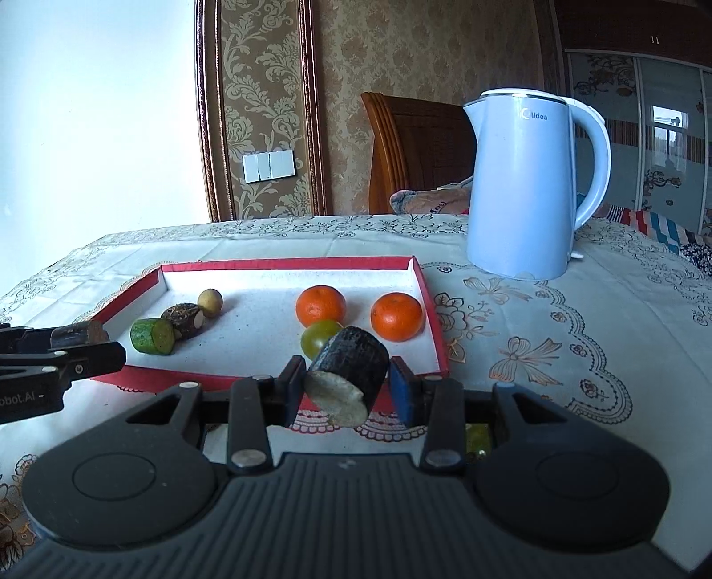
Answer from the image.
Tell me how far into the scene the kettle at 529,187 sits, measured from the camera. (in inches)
Roughly 13.1 in from the viewpoint.
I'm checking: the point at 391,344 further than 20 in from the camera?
No.
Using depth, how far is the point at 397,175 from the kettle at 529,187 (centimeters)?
Around 92.1 cm.
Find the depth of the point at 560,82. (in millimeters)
Approximately 2157 mm.
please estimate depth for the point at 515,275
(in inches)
Its depth is about 14.5 in.
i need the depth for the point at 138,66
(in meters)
Somewhere near 0.693 m.
